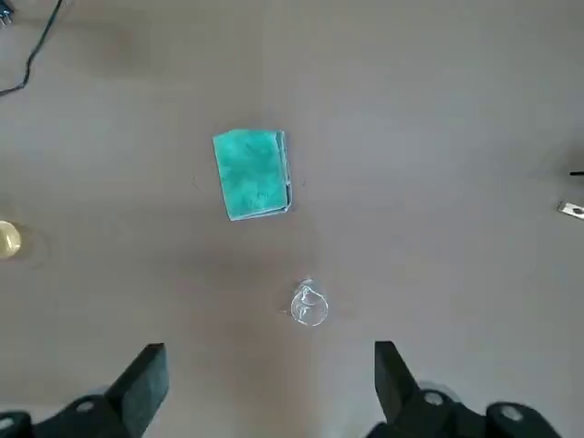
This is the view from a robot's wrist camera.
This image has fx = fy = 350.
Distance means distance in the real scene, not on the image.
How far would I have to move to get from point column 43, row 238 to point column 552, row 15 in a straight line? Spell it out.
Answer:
ninety-five centimetres
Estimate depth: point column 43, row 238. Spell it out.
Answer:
sixty-six centimetres
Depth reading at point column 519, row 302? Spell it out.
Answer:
sixty-two centimetres
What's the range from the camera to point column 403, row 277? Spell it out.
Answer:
sixty-two centimetres
